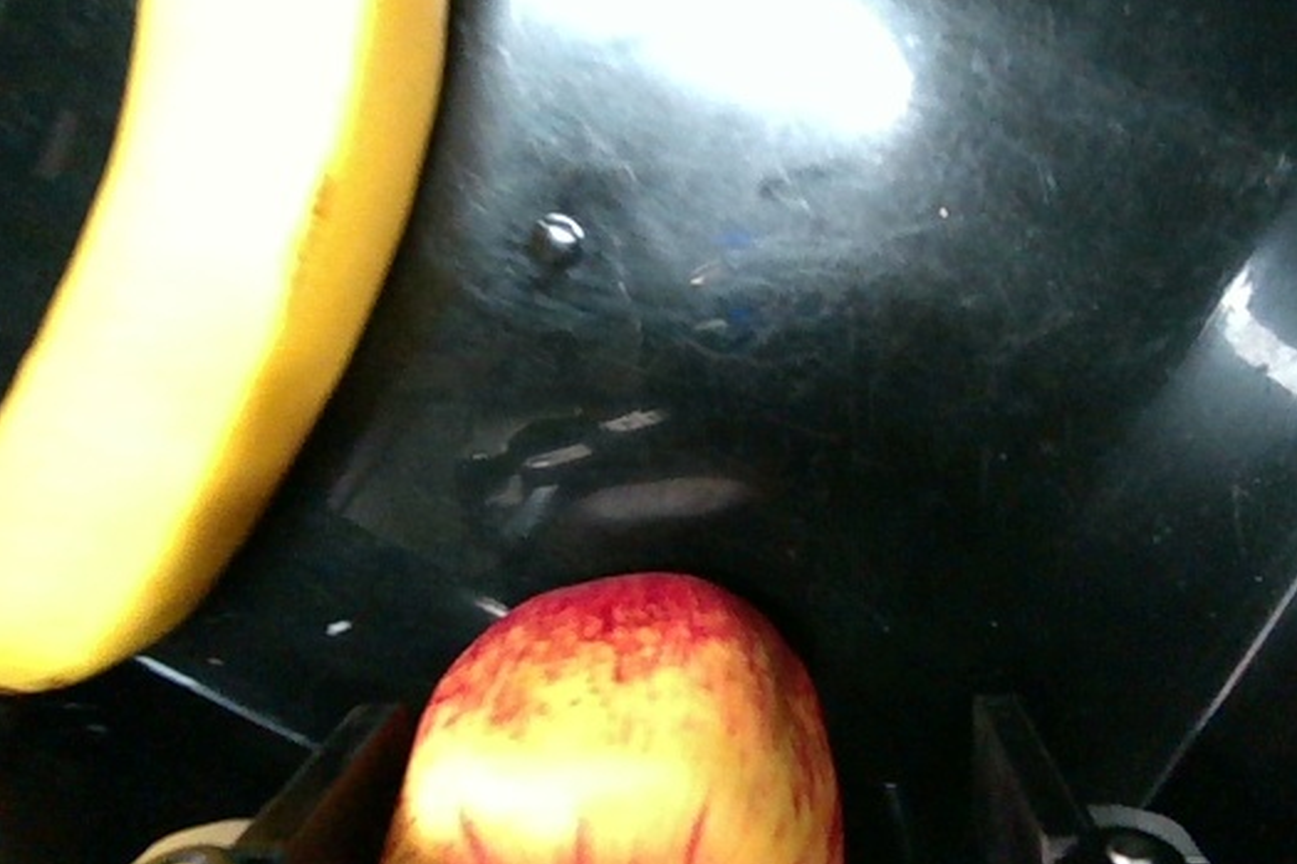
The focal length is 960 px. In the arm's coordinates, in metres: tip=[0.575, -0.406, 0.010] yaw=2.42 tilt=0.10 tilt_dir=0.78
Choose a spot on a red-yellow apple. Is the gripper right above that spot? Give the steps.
Red-yellow apple: at (615, 771)
Spot straight below the gripper: (697, 722)
Offset right in the picture ≈ -0.007 m
Offset up in the picture ≈ 0.017 m, after correcting for the viewing angle (in raw pixels, the point is below the landing spot)
Picture right, in the arm's axes = (cos(yaw), sin(yaw)) = (cos(2.42), sin(2.42)) = (-0.751, 0.661)
Picture up, in the arm's axes = (-sin(yaw), cos(yaw)) = (-0.661, -0.751)
Move = offset right × picture right + offset up × picture up = -0.007 × (-0.751, 0.661) + 0.017 × (-0.661, -0.751) = (-0.006, -0.017) m
Target = tip + move = (0.575, -0.406) + (-0.006, -0.017) = (0.569, -0.423) m
Length of the move = √((-0.006)² + (-0.017)²) = 0.018 m
Lined up (within 0.02 m)? 0.018 < 0.02, so yes
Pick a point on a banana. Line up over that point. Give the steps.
Banana: at (231, 251)
Spot straight below the gripper: (697, 722)
Offset right in the picture ≈ -0.060 m
Offset up in the picture ≈ 0.083 m
Picture right, in the arm's axes = (cos(yaw), sin(yaw)) = (cos(2.42), sin(2.42)) = (-0.751, 0.661)
Picture up, in the arm's axes = (-sin(yaw), cos(yaw)) = (-0.661, -0.751)
Move = offset right × picture right + offset up × picture up = -0.060 × (-0.751, 0.661) + 0.083 × (-0.661, -0.751) = (-0.010, -0.102) m
Target = tip + move = (0.575, -0.406) + (-0.010, -0.102) = (0.565, -0.508) m
Length of the move = √((-0.010)² + (-0.102)²) = 0.102 m
Lined up before the move (within 0.02 m)? 0.102 ≥ 0.02, so no
